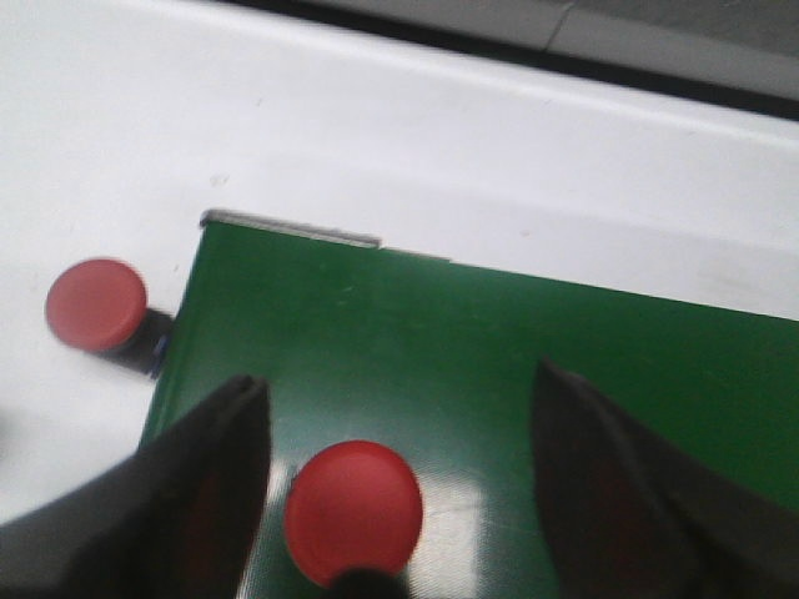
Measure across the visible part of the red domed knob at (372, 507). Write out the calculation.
Real size ≈ 4.1 cm
Edges: (284, 522), (421, 499)
Apparent size = sqrt((421 - 284)^2 + (522 - 499)^2) = 139 px
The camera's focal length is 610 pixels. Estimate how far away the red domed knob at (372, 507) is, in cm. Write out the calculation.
Depth = focal length * real size / apparent size = 610 * 4.1 / 139 = 18.0 cm
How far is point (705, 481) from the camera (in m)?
0.080
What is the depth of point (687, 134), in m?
0.398
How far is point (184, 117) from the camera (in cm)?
36.1
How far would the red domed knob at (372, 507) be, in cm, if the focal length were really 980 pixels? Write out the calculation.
Depth = focal length * real size / apparent size = 980 * 4.1 / 139 = 28.9 cm
